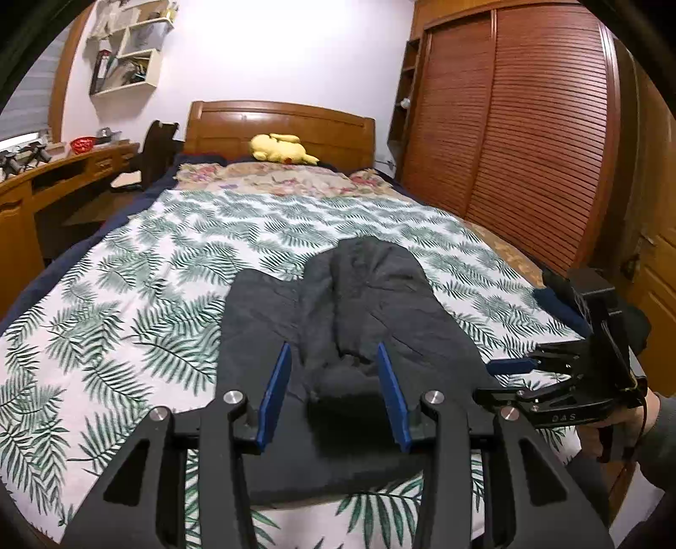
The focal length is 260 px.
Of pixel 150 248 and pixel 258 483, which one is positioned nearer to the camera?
pixel 258 483

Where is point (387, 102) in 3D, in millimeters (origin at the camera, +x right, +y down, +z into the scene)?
(431, -1500, 1778)

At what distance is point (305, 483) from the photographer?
15.6 cm

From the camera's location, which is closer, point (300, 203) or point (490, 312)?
point (490, 312)

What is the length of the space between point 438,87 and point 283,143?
3.613 ft

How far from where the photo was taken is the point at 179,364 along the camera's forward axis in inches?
10.15

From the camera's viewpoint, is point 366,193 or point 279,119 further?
point 279,119

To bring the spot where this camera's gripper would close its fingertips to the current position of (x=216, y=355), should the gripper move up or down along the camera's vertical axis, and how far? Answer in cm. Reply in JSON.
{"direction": "down", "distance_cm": 5.5}

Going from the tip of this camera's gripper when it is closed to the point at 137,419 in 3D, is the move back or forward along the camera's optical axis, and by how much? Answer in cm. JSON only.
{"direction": "forward", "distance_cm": 4.1}

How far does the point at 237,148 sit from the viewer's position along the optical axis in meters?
1.550

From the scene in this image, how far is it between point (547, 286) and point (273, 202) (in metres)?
0.943

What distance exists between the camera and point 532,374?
12.36 inches

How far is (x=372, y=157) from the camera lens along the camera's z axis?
6.346ft

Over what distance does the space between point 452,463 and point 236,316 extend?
0.304 meters

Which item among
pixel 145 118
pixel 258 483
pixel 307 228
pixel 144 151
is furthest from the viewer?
pixel 145 118

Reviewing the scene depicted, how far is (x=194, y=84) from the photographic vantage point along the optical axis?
1.279m

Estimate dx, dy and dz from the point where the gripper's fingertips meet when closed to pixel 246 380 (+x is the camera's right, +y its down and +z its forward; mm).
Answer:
(-31, 0, -46)

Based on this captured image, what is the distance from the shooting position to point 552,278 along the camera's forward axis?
0.496m

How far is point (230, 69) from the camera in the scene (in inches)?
51.58

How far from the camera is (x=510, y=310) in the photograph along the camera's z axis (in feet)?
1.651

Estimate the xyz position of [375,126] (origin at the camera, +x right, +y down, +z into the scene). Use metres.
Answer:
(0.329, -1.293, 1.870)

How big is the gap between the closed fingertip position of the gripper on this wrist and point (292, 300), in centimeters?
24.3

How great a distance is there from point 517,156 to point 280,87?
1.653 m

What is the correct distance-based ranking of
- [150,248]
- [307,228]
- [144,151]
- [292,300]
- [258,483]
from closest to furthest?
[258,483], [292,300], [150,248], [307,228], [144,151]

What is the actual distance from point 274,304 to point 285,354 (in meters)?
0.261

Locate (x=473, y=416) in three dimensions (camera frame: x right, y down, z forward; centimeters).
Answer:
(4.5, 4.4, 6.8)

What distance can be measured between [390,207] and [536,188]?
65.3 centimetres
